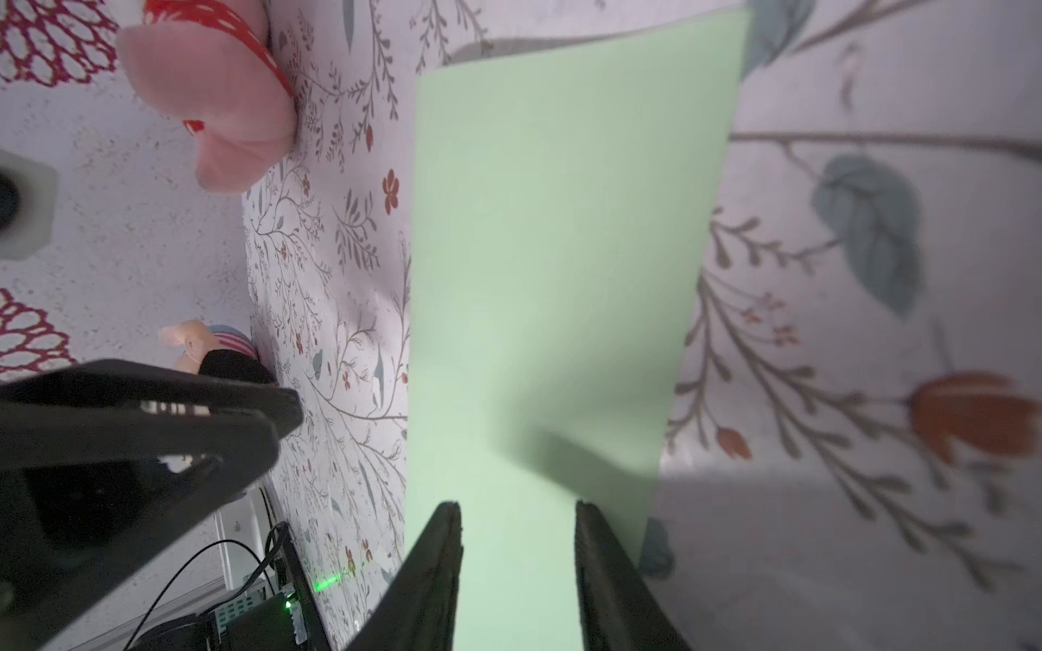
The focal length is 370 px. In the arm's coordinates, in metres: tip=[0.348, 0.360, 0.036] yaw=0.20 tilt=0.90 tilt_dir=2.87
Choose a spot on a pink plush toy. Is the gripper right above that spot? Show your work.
Pink plush toy: pixel (204, 73)
Where the gripper would land: (558, 497)
Error right in the picture ~ -0.195 m
Error up in the picture ~ 0.160 m
Picture right, in the arm's axes = (cos(yaw), sin(yaw)) = (cos(0.20), sin(0.20)) = (0.980, 0.199)
Picture up, in the arm's axes = (-sin(yaw), cos(yaw)) = (-0.199, 0.980)
Move = error right * picture right + error up * picture up = -0.195 * (0.980, 0.199) + 0.160 * (-0.199, 0.980) = (-0.223, 0.118) m
Goal = tip + move = (0.348, 0.360) + (-0.223, 0.118) = (0.125, 0.478) m
Length of the move = sqrt((-0.223)**2 + 0.118**2) = 0.252 m
Lined up (within 0.02 m)? 0.252 >= 0.02, so no
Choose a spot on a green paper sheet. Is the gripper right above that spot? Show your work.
Green paper sheet: pixel (570, 143)
Where the gripper would land: (558, 497)
Error right in the picture ~ 0.007 m
Error up in the picture ~ 0.089 m
Picture right, in the arm's axes = (cos(yaw), sin(yaw)) = (cos(0.20), sin(0.20)) = (0.980, 0.199)
Picture up, in the arm's axes = (-sin(yaw), cos(yaw)) = (-0.199, 0.980)
Move = error right * picture right + error up * picture up = 0.007 * (0.980, 0.199) + 0.089 * (-0.199, 0.980) = (-0.011, 0.089) m
Goal = tip + move = (0.348, 0.360) + (-0.011, 0.089) = (0.337, 0.449) m
Length of the move = sqrt((-0.011)**2 + 0.089**2) = 0.090 m
Lined up (within 0.02 m)? 0.090 >= 0.02, so no
